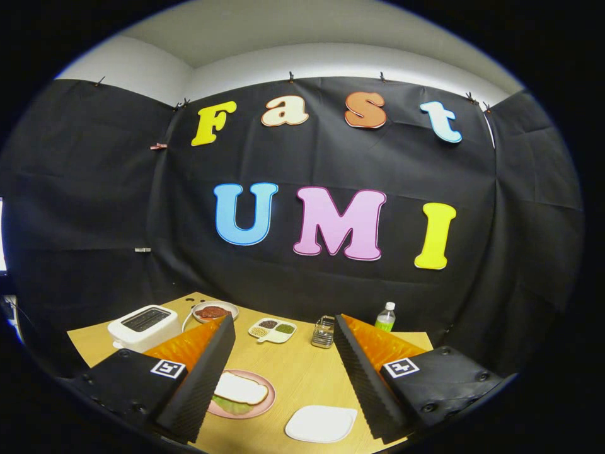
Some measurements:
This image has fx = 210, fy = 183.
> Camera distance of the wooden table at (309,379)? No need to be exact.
40 cm
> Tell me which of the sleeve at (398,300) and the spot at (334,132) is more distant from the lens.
I can't see the sleeve here.
